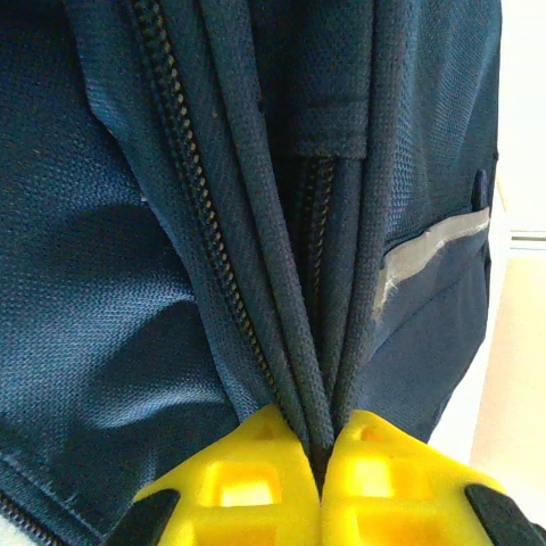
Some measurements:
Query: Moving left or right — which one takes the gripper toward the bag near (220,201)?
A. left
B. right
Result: A
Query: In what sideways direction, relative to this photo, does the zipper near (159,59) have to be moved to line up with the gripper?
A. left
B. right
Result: B
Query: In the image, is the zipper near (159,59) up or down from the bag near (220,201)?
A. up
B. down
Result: A
